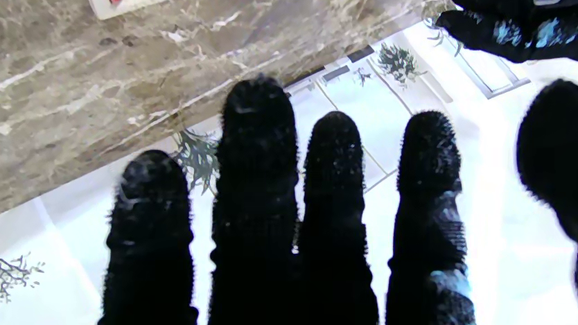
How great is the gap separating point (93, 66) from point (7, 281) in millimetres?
271

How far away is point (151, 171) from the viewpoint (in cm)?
8.7

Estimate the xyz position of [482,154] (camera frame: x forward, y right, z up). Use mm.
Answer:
(628, 332, 14)

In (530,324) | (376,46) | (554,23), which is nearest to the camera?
(554,23)

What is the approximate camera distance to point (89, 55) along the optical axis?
1.007ft

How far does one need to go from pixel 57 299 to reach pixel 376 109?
494 millimetres

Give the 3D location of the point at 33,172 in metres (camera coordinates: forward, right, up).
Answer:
(0.407, -0.264, -0.011)

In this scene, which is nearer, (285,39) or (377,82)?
(285,39)

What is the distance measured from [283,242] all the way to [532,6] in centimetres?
22.8

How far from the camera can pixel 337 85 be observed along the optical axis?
0.608 metres

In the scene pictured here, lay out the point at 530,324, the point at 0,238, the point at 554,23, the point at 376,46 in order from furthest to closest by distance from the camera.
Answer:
the point at 376,46, the point at 530,324, the point at 0,238, the point at 554,23

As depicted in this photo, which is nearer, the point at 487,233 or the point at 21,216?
the point at 21,216

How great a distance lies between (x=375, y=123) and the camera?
597mm

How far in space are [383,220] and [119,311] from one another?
1.600ft

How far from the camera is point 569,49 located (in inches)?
8.72

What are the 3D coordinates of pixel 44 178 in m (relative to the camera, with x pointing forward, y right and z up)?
(0.427, -0.266, -0.018)

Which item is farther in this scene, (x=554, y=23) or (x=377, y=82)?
(x=377, y=82)

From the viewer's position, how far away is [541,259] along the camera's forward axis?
0.569 metres

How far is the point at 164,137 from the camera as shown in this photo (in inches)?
19.75

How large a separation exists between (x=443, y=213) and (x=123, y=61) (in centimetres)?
31.2

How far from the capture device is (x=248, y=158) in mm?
82

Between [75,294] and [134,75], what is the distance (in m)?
0.252

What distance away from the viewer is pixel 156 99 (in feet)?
1.360
